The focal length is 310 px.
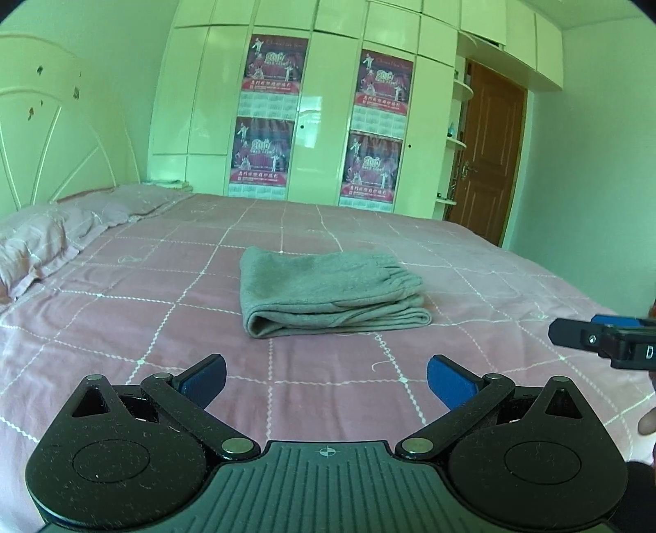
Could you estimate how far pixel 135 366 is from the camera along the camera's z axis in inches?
11.24

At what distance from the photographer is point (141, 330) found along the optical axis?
0.349 meters

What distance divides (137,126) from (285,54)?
104.8 cm

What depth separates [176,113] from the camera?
5.324 ft

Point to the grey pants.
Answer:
(328,293)

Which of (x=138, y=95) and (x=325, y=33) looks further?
(x=325, y=33)

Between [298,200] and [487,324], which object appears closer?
[487,324]

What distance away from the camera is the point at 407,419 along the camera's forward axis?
0.918 ft

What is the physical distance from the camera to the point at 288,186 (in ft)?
6.488

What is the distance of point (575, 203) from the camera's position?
2026 mm

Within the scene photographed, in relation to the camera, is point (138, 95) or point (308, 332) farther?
point (138, 95)

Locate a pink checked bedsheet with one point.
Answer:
(164, 320)

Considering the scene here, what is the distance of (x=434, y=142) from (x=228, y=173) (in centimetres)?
147.8

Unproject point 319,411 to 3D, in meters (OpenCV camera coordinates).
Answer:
(-0.008, 0.119, 0.283)

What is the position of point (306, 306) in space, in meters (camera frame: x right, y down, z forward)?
(-0.027, 0.024, 0.403)

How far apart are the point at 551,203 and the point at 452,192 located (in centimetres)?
105.0

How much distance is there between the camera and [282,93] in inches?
67.03

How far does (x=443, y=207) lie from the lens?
8.213ft

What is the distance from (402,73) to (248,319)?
7.056 feet
